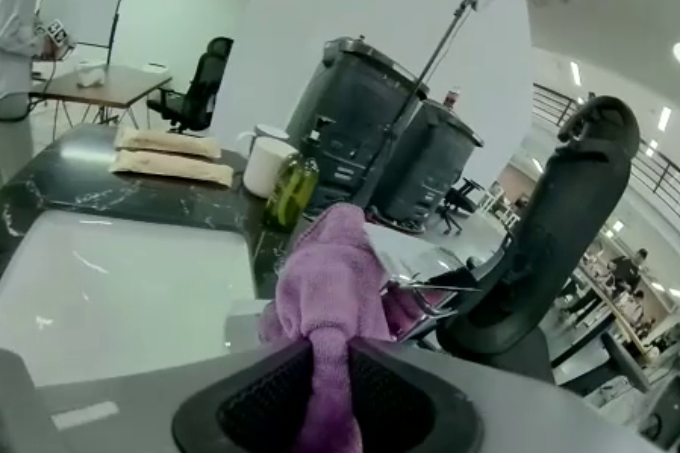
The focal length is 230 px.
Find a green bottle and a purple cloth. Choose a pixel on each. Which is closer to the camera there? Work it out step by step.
Green bottle: pixel (288, 200), depth ≈ 33.9 cm
Purple cloth: pixel (332, 279), depth ≈ 11.6 cm
Depths: 11.6 < 33.9
Closer: purple cloth
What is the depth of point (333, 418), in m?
0.099
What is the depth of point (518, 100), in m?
2.324
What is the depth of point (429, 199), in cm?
178.4
